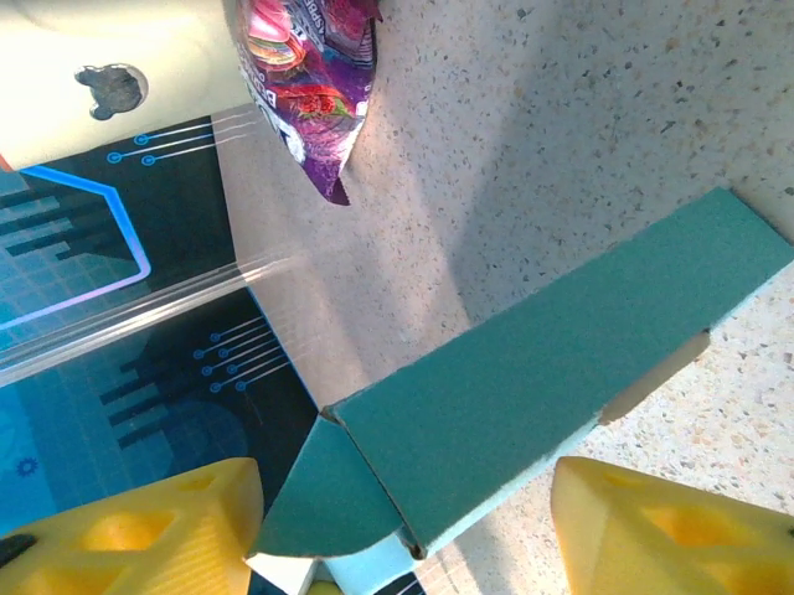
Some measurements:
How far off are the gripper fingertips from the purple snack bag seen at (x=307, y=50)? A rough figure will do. 25 cm
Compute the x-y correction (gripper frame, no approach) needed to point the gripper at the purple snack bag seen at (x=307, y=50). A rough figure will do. left 5 cm and up 8 cm
